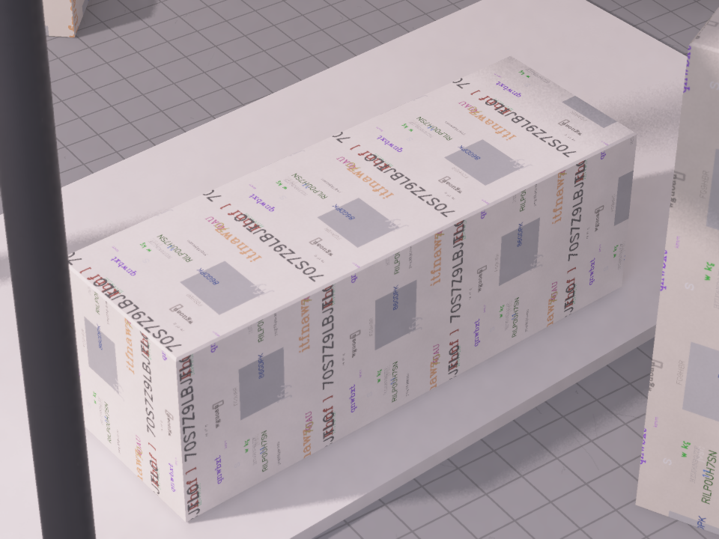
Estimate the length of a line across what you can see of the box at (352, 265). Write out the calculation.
Actual span ~ 9.5 cm
Opposite edges: (292, 154), (422, 393)
Span in the image = sqrt((422 - 292)**2 + (393 - 154)**2) = 272 px
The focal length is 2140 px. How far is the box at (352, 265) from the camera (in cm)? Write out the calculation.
Distance from the camera = focal length * actual span / span in the image = 2140 * 9.5 / 272 = 74.7 cm
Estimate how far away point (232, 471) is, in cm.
70.2
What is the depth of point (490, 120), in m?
0.76
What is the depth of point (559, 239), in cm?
75.8
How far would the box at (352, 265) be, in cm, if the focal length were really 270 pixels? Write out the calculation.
Distance from the camera = focal length * actual span / span in the image = 270 * 9.5 / 272 = 9.4 cm
